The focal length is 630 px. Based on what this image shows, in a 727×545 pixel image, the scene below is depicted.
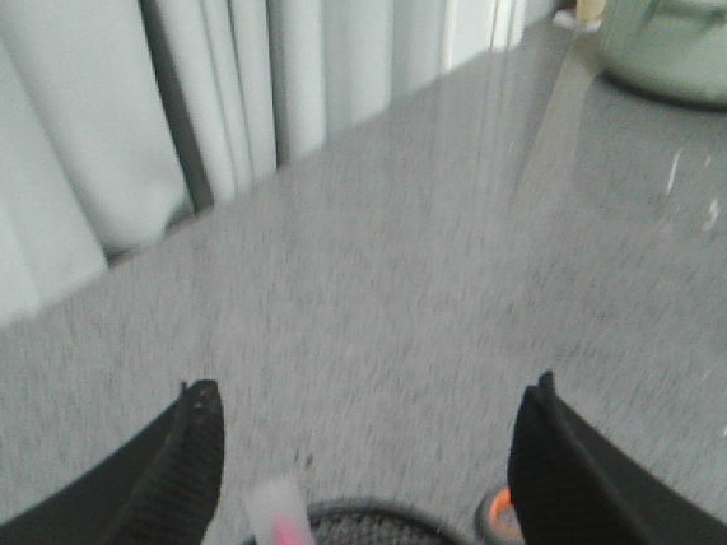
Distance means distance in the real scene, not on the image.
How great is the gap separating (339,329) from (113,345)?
13.6 centimetres

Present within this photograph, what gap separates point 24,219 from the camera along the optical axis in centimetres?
38.6

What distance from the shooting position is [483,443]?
12.85 inches

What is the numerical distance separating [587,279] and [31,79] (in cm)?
38.3

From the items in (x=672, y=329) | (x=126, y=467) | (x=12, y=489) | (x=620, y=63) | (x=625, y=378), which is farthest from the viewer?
(x=620, y=63)

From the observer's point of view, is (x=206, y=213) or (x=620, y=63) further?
(x=620, y=63)

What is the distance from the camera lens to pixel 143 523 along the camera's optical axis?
7.6cm

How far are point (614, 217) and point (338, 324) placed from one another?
0.256 meters

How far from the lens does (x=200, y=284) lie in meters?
0.434

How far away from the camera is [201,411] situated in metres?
0.098

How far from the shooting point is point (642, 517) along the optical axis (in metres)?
0.075

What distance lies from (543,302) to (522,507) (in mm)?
323

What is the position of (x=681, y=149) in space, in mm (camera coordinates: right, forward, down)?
(309, 605, -119)

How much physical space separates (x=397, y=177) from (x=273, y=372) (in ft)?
0.838

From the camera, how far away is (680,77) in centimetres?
64.4

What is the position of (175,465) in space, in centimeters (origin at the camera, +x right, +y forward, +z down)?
(-2.5, 8.7, 2.6)

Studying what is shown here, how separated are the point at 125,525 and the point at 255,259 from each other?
1.287 ft

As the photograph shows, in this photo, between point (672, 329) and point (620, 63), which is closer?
point (672, 329)

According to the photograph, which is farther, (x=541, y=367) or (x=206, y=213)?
(x=206, y=213)

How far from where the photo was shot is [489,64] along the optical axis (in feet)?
2.606

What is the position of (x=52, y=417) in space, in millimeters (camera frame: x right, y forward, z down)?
(-164, 341, 76)

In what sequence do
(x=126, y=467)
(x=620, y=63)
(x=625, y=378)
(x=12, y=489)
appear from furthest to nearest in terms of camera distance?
(x=620, y=63)
(x=625, y=378)
(x=12, y=489)
(x=126, y=467)

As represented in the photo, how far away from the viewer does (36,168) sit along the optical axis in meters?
0.381
